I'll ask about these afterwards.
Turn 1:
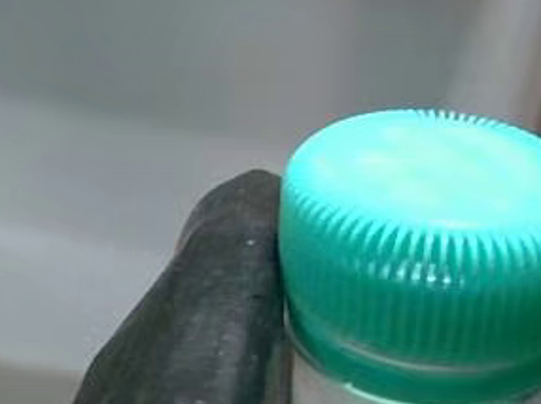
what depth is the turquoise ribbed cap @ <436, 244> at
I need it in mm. ~63 mm.
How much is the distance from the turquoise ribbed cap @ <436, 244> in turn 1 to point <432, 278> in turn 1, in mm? ~3 mm.
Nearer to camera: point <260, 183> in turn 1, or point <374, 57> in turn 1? Point <260, 183> in turn 1.
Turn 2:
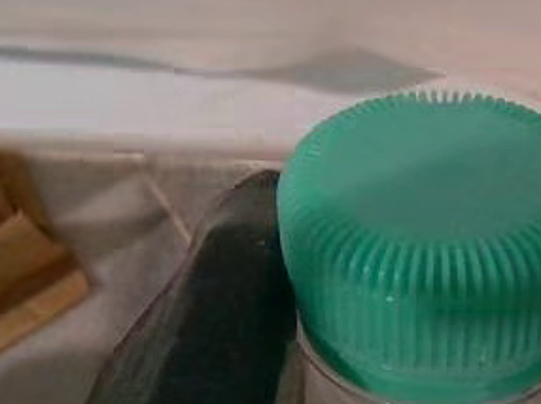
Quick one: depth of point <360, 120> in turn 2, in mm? ~78 mm.
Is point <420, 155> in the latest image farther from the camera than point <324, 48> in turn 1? No.
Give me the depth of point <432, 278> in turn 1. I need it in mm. ~63 mm.
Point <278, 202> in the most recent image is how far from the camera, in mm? ~73 mm.
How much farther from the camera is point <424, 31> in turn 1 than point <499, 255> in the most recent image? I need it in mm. 195 mm.
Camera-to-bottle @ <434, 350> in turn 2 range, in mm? ~64 mm.
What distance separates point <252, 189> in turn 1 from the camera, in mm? ~81 mm.
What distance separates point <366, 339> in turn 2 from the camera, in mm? ~66 mm.
